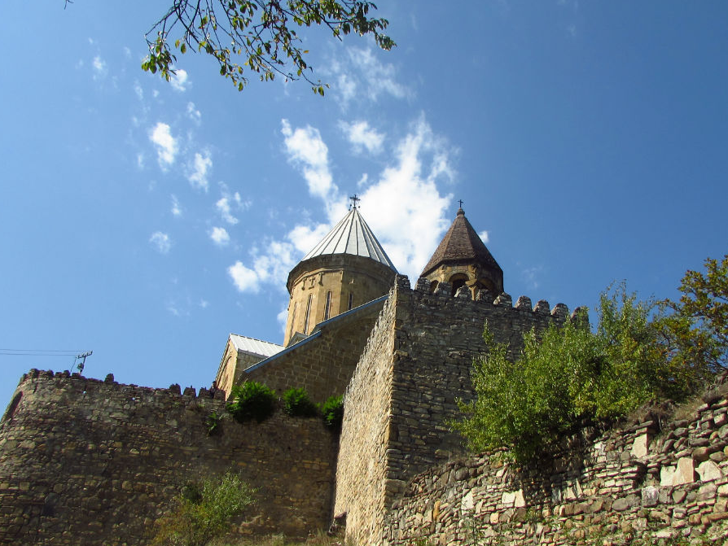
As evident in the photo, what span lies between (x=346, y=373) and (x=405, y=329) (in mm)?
7317

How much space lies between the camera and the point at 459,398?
1143 centimetres

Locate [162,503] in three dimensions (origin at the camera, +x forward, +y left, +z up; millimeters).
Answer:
(14305, 4407, -5068)

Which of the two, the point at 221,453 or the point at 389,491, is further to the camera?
the point at 221,453

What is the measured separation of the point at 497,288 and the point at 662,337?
791cm

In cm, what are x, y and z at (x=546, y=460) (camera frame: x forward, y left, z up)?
(707, -203, -210)

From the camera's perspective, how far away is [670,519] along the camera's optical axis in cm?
537

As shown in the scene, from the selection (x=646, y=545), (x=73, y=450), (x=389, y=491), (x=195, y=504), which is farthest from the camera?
(x=73, y=450)

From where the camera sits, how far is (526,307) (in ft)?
42.3

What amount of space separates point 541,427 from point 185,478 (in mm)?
10134

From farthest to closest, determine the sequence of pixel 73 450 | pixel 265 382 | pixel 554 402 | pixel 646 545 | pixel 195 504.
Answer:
pixel 265 382 → pixel 73 450 → pixel 195 504 → pixel 554 402 → pixel 646 545

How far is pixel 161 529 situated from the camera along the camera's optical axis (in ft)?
43.9

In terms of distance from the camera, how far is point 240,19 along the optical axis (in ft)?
18.8

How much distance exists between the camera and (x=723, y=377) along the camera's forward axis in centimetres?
550

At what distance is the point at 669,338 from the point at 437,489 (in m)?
5.64

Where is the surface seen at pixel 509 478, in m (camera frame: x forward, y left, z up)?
(7.62, -1.75, -2.46)

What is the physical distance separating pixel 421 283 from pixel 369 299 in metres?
12.8

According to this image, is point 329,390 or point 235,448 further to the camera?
point 329,390

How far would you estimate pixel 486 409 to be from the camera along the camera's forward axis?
26.3 ft

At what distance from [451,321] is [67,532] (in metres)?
9.05

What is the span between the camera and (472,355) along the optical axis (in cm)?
1201

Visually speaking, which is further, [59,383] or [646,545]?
[59,383]

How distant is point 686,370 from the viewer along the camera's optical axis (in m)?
10.5
